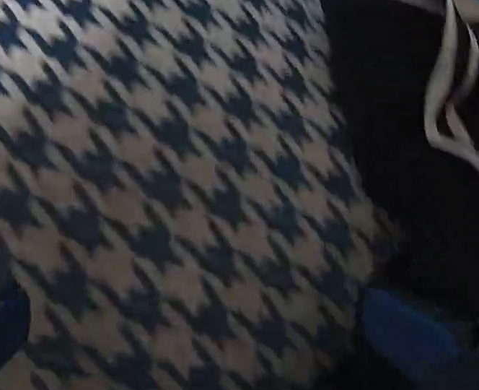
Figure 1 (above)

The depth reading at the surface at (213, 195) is 204 mm.
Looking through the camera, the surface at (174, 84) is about 215 mm away.
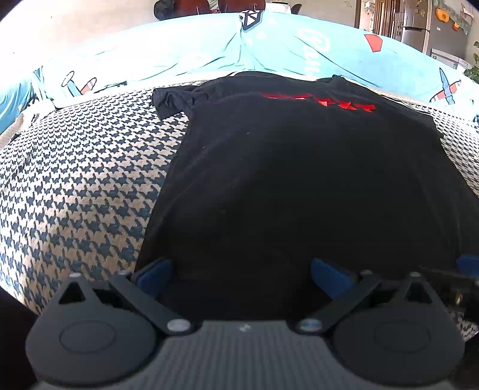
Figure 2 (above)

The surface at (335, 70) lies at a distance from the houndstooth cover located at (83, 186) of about 573 mm.
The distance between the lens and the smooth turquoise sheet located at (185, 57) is 445 mm.
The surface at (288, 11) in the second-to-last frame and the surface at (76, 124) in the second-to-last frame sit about 131 mm from each other.
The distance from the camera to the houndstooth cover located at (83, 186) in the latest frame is 218 mm.
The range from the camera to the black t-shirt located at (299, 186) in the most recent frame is 202 mm.
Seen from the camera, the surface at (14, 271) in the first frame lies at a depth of 162 mm.
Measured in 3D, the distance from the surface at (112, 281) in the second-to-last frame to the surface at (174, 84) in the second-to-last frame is 86 mm.
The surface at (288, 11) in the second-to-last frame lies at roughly 263 mm from the camera.
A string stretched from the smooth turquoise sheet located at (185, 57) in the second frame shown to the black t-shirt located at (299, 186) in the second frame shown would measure 467 mm.
